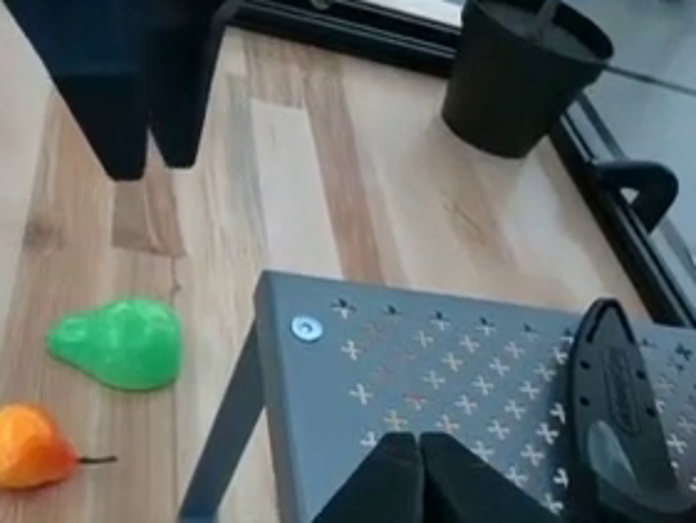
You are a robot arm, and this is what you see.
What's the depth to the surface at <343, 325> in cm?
23.3 cm
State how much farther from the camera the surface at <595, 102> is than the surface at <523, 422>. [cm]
292.6 cm
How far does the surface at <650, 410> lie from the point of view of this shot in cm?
23.3 cm
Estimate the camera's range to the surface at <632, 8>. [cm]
423.7 cm
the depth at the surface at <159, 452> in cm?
34.0 cm
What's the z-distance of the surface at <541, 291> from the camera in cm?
53.2 cm
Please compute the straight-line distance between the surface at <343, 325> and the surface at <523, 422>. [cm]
5.9 cm
